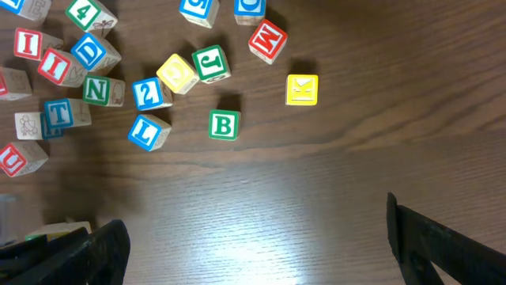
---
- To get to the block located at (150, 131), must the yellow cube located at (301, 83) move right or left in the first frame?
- Left.
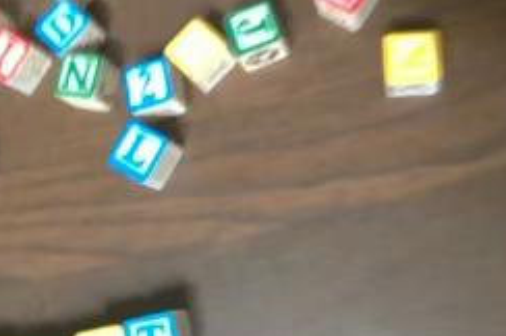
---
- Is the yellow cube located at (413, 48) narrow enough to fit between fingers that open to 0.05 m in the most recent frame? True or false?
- True.
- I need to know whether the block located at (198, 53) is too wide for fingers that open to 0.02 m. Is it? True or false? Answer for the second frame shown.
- True.
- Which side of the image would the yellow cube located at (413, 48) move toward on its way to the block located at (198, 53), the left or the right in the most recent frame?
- Left.
